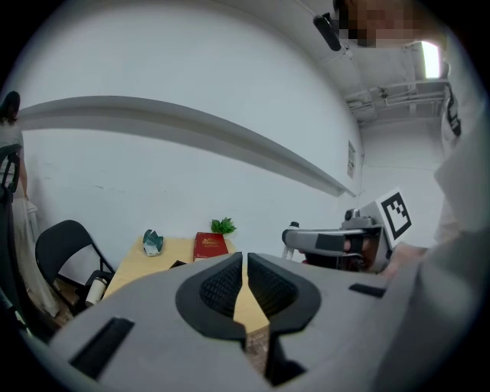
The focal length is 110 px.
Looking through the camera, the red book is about 24.0 in away.
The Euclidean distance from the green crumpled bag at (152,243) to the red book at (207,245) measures 11.2 in.
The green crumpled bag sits 17.3 in from the camera.
